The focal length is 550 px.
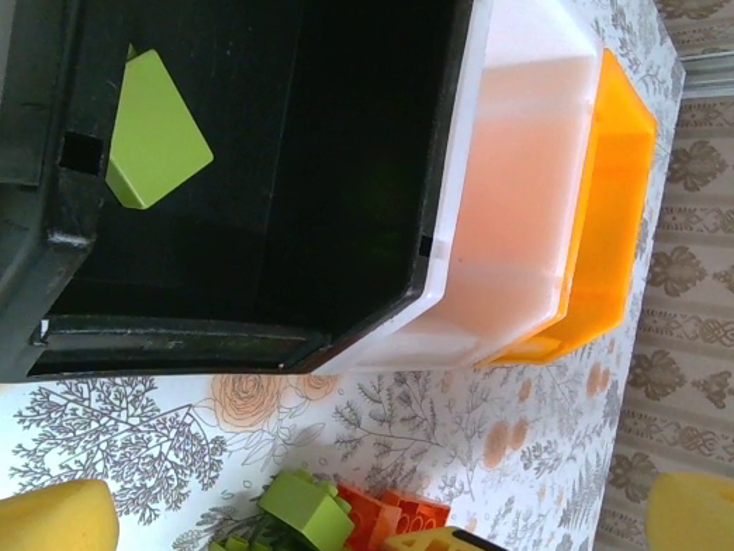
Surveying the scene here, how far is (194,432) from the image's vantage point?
218mm

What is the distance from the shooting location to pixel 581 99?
10.83 inches

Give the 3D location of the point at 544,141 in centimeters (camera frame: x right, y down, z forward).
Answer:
(9.2, -6.9, 28.4)

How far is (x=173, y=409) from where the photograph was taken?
0.209 meters

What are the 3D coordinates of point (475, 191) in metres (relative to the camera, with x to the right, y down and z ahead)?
(0.061, -0.046, 0.306)

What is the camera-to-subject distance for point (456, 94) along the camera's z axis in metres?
0.187

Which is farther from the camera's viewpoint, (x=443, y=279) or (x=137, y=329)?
(x=443, y=279)

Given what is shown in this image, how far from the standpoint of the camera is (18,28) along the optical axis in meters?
0.152

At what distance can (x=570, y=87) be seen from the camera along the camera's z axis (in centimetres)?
27.7

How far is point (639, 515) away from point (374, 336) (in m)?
0.686

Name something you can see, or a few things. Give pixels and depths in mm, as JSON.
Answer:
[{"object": "black bin", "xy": [14, 314], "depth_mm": 113}, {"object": "yellow-green lego", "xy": [155, 131], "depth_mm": 172}]

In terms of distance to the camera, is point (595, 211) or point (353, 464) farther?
point (595, 211)

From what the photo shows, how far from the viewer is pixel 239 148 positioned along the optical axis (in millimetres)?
214

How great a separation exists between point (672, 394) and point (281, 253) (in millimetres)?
671

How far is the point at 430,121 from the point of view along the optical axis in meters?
0.183

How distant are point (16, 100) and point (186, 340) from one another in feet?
0.253

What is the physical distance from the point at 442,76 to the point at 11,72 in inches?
4.96

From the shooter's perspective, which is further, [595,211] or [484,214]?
[595,211]
